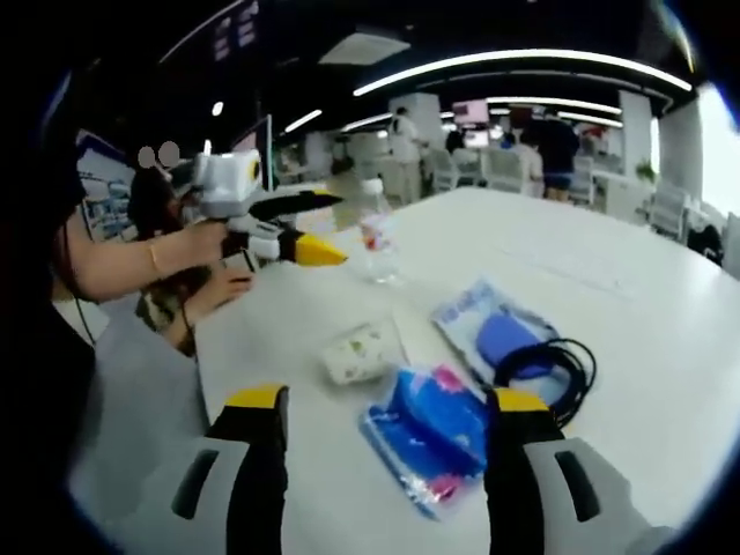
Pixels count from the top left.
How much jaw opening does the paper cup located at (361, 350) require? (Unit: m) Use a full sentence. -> Width-wise, the paper cup located at (361, 350) comes in at 0.055 metres.
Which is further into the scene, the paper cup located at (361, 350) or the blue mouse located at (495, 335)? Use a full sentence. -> Checking the paper cup located at (361, 350) against the blue mouse located at (495, 335), the farther from the camera turns out to be the blue mouse.
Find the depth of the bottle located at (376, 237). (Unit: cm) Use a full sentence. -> The bottle located at (376, 237) is at a depth of 38.5 centimetres.
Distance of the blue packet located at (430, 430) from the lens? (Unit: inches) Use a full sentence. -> The estimated depth of the blue packet located at (430, 430) from the camera is 6.9 inches.
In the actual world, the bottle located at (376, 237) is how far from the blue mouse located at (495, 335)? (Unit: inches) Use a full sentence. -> The straight-line distance between the bottle located at (376, 237) and the blue mouse located at (495, 335) is 9.0 inches.
